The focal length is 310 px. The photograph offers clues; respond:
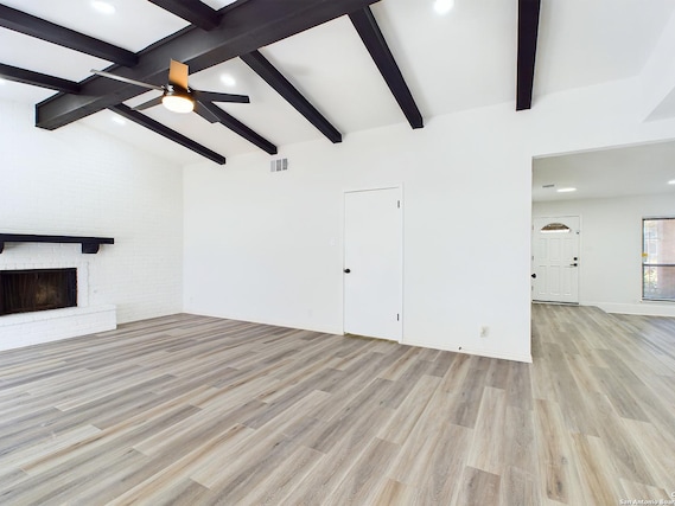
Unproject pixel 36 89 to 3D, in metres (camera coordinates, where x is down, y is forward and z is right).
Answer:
(-2.17, 4.21, -3.99)

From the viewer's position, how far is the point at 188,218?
258 inches

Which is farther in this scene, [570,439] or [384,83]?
[384,83]

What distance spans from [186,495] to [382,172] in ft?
13.0

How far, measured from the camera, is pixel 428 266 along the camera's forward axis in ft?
13.5

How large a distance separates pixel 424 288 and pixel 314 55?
119 inches

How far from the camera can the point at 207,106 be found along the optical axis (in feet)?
11.3

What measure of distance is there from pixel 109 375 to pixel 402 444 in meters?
3.00

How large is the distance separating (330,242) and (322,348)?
64.3 inches

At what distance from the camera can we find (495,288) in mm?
3724

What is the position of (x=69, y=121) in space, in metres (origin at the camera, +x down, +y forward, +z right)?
(-1.84, 4.43, -3.74)

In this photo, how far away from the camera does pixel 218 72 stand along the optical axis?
365 cm

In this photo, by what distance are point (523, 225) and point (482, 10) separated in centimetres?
218

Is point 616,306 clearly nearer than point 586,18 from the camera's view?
No

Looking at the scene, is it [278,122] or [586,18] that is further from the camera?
[278,122]

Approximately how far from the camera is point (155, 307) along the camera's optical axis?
6.12 m

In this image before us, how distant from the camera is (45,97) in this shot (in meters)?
4.45

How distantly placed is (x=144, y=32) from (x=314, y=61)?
1672mm

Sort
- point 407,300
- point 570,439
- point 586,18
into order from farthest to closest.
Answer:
1. point 407,300
2. point 586,18
3. point 570,439

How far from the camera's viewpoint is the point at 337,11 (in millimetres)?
2344

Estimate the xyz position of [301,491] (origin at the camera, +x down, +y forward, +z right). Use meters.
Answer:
(1.27, 1.67, -0.19)

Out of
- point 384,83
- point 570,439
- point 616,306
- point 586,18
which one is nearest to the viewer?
point 570,439

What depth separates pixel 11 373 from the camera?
3.30 metres
